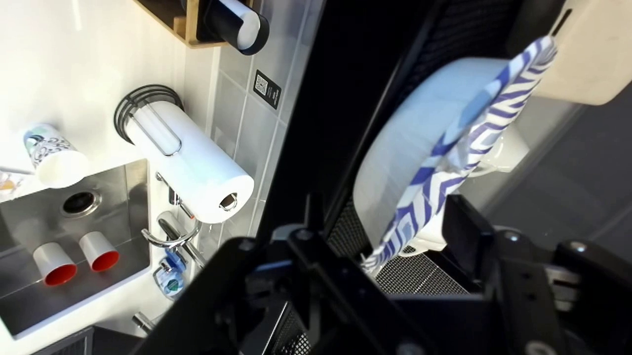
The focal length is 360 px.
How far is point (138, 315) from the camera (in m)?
1.487
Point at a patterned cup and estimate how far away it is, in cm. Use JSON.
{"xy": [54, 157], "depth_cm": 66.2}
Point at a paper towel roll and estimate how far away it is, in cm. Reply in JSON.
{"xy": [193, 157], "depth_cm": 74.3}
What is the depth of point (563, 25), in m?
0.167
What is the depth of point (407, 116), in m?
0.157
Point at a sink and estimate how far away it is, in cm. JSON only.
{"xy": [116, 197], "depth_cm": 124.0}
